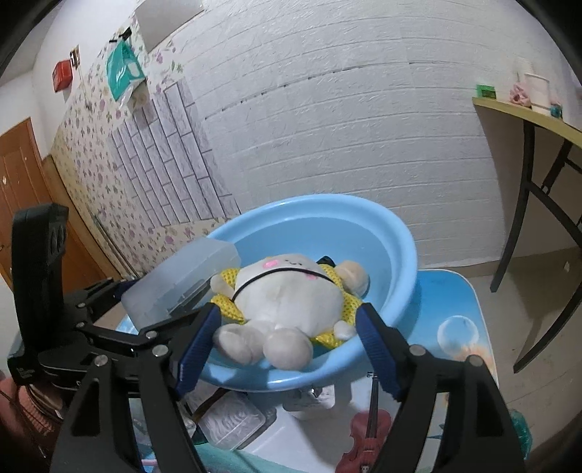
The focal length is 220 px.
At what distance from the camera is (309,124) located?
0.594 m

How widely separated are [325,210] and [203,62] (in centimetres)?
68.0

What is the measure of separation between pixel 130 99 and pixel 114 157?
1.176 ft

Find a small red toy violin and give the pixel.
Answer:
(367, 436)

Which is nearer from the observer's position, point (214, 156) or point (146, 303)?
point (146, 303)

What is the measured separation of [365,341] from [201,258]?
14.7 cm

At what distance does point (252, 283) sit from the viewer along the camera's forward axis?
0.145 m

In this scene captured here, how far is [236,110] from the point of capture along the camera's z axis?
0.608 m

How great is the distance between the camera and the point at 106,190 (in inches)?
39.62

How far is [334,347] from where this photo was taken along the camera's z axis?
0.399 ft

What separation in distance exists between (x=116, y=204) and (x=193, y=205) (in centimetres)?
65.9

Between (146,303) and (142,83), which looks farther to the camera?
(142,83)

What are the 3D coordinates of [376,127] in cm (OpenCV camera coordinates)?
(25.5, -33.9, 54.4)

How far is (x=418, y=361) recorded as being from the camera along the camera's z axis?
6.3 cm

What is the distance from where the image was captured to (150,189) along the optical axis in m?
0.912

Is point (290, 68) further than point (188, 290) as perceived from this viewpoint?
Yes

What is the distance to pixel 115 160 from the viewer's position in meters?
0.844

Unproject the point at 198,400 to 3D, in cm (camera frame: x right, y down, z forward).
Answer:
(-8.6, 14.8, 16.4)
